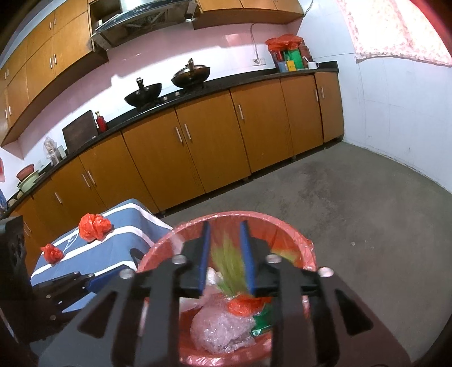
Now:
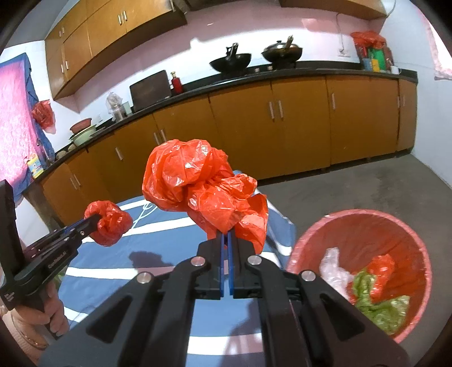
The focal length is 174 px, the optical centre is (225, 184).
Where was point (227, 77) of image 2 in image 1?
[141, 110]
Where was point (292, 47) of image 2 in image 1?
[198, 69]
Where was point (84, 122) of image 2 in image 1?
[28, 169]
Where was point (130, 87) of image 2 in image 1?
[63, 130]
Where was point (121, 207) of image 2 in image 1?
[55, 244]
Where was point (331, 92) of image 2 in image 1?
[237, 103]
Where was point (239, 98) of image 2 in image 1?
[148, 129]
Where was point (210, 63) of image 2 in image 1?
[125, 98]
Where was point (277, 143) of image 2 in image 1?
[190, 165]
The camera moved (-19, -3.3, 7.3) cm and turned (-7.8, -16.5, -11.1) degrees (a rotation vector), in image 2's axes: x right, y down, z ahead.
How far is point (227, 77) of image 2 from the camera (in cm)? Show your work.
Same point in image 1: (141, 110)
Lens distortion: too large to triangulate
Depth by eye ≈ 109.0 cm
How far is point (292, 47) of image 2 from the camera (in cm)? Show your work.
Same point in image 1: (198, 69)
Lens distortion: too large to triangulate
Depth by eye ≈ 83.0 cm
